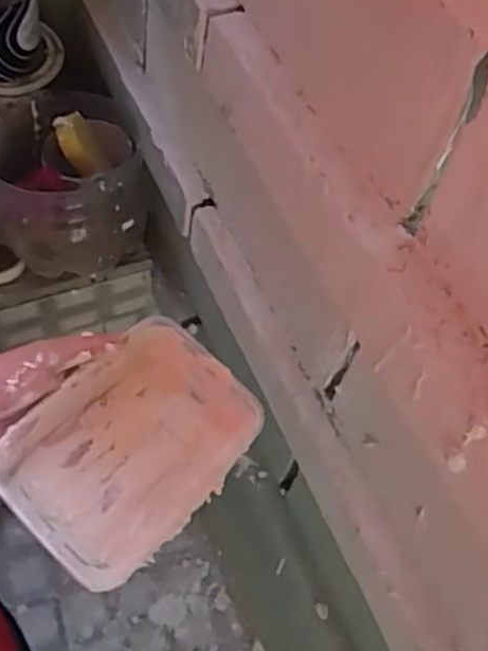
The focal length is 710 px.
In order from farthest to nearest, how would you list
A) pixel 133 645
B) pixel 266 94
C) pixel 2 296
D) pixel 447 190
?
pixel 133 645 → pixel 2 296 → pixel 266 94 → pixel 447 190

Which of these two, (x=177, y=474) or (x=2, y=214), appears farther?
(x=2, y=214)

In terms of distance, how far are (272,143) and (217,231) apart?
10.92 inches

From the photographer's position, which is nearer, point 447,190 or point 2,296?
point 447,190

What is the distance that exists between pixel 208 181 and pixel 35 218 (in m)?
0.269

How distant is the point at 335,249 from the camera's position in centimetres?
63.8

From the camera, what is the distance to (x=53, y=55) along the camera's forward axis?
1.175 m

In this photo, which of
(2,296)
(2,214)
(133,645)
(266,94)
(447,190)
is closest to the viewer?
(447,190)

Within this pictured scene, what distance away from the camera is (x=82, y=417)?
0.496 m

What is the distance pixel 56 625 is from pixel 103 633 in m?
0.093

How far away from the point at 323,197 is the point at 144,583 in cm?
109.0

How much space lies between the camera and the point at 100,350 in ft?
1.529

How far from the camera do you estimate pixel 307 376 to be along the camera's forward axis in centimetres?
81.6

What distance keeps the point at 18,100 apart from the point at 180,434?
2.688 ft

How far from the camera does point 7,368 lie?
0.428 m

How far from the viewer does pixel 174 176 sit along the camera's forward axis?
993 mm

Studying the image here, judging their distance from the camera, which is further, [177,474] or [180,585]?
[180,585]

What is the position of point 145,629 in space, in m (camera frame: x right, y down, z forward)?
(-0.197, 0.608, 1.413)

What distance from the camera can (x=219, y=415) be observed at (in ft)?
1.719

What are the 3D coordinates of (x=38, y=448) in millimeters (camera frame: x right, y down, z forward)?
(-139, 83, 475)

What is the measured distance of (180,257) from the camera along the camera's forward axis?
128.2cm

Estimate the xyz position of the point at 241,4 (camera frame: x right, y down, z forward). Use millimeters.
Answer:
(-2, -335, 738)

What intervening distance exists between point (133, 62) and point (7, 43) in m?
0.192
